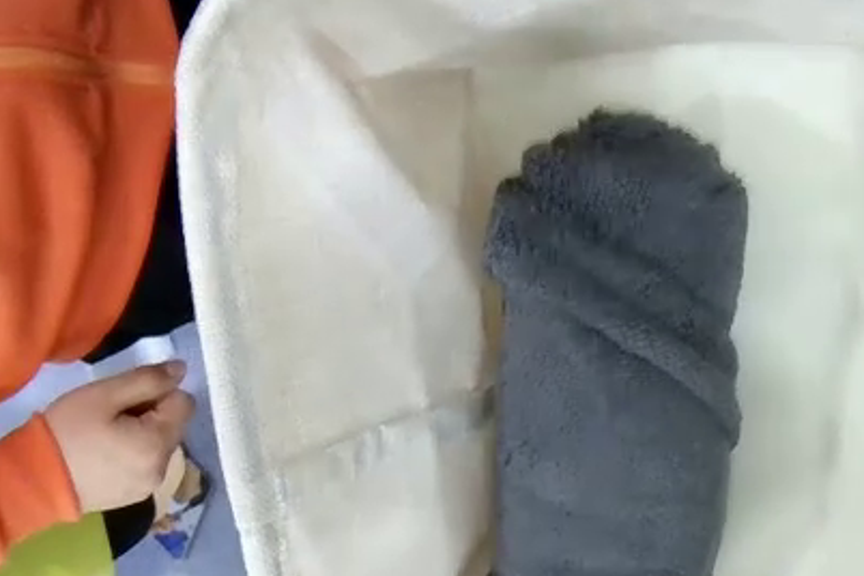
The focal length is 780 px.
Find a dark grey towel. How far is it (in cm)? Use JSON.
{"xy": [611, 418], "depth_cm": 21.1}
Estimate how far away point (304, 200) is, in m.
0.197
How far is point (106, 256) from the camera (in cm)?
38.6
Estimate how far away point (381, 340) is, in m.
0.232
